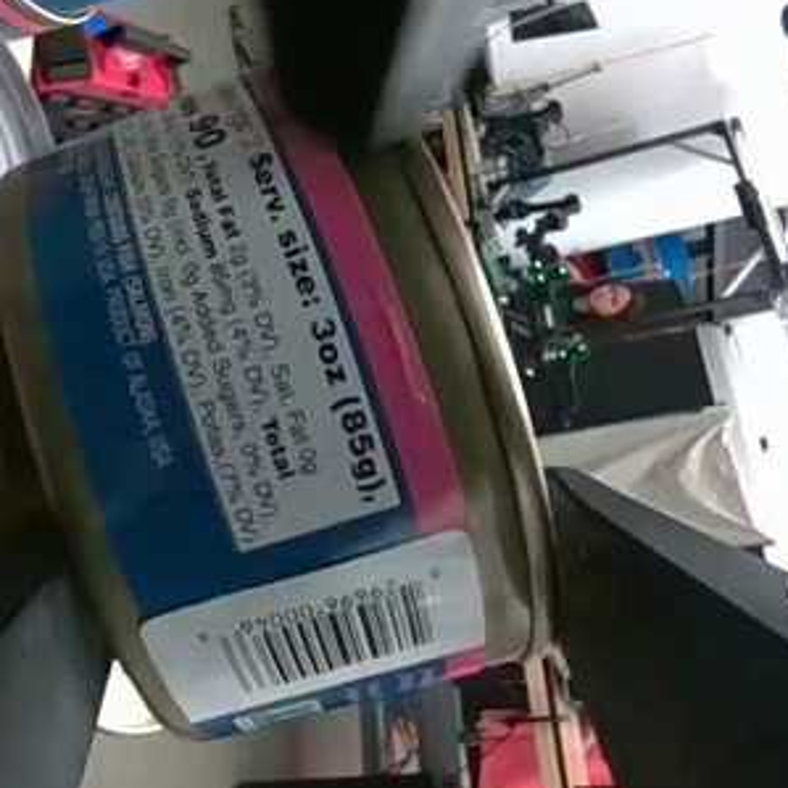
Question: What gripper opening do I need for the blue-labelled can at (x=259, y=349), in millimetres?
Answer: About 47 millimetres.

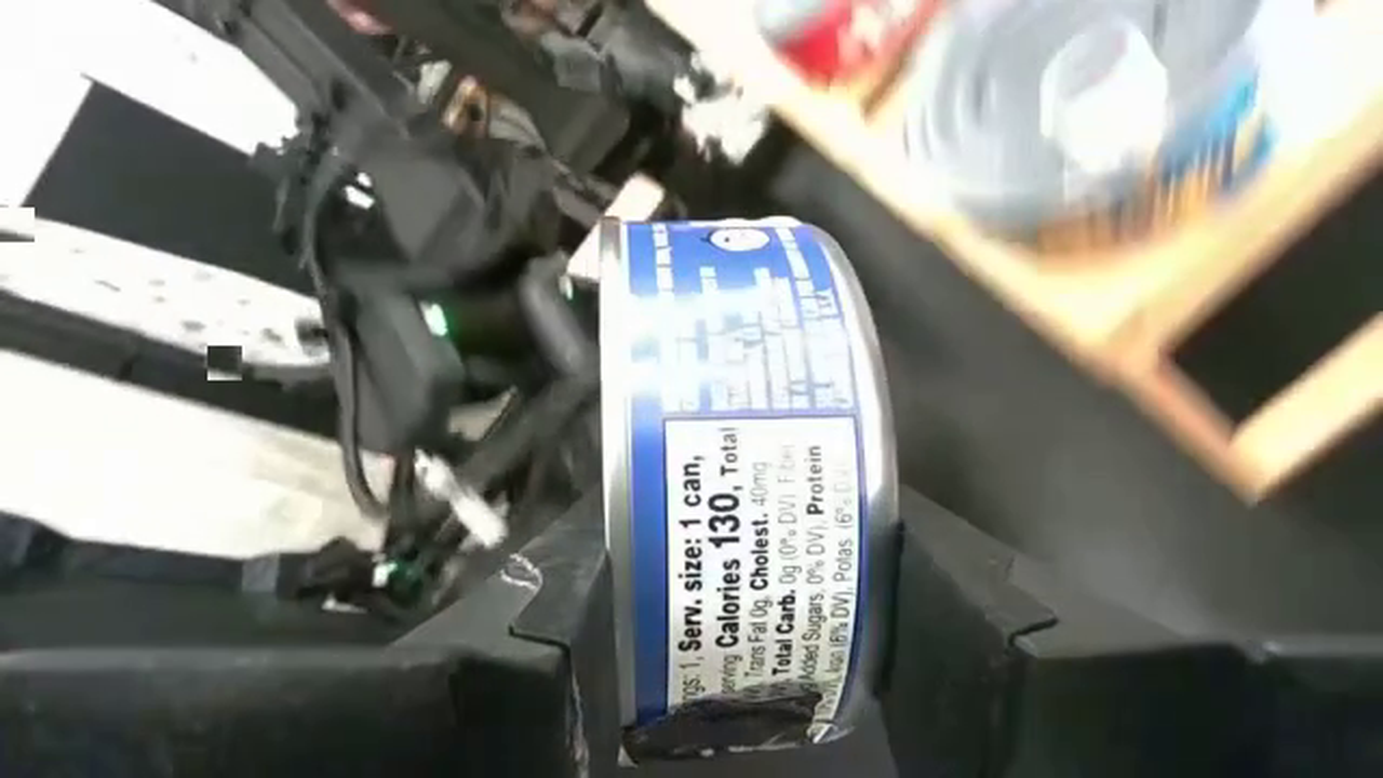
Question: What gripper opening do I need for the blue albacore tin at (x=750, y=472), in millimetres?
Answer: About 35 millimetres.

